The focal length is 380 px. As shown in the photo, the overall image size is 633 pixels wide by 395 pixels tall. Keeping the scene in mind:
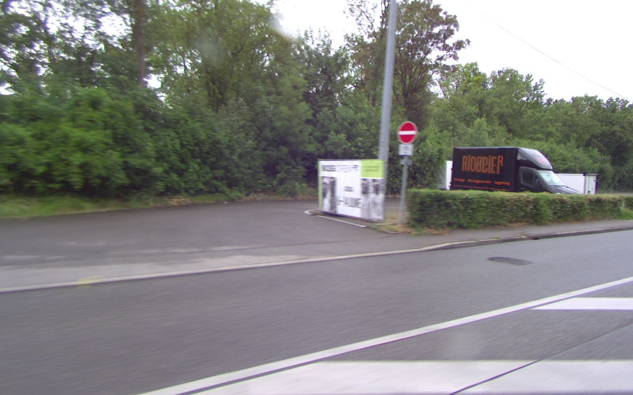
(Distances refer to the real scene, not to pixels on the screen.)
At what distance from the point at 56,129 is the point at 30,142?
880 mm

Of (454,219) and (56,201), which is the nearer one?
(454,219)

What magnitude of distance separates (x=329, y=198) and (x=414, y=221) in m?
3.47

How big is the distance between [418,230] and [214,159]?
12678mm

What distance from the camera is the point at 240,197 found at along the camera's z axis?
20.3 m

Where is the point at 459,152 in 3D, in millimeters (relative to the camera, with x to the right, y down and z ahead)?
(7883, -2394, 20600)

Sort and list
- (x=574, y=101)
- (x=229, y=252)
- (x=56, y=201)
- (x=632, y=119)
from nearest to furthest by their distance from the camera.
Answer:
1. (x=229, y=252)
2. (x=56, y=201)
3. (x=574, y=101)
4. (x=632, y=119)

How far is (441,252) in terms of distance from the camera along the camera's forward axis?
809cm

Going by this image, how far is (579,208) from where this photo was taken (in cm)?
1539

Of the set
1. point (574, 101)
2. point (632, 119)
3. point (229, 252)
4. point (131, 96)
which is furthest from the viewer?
point (632, 119)

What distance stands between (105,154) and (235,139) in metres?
7.47

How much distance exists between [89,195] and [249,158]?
27.7 ft

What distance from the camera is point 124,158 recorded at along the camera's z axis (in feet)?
50.7

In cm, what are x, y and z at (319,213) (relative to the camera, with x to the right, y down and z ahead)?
(11, 55, 1322)

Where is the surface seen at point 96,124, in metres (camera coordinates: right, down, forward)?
(-8.12, -2.60, 13.93)

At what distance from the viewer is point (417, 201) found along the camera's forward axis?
416 inches

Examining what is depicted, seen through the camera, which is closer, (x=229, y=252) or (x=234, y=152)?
(x=229, y=252)

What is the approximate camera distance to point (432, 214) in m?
11.0

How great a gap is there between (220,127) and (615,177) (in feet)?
295

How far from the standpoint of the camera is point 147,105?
16.3m

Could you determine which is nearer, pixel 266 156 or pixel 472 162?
pixel 472 162

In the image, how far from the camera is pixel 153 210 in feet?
45.7

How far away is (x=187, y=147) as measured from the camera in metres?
17.8
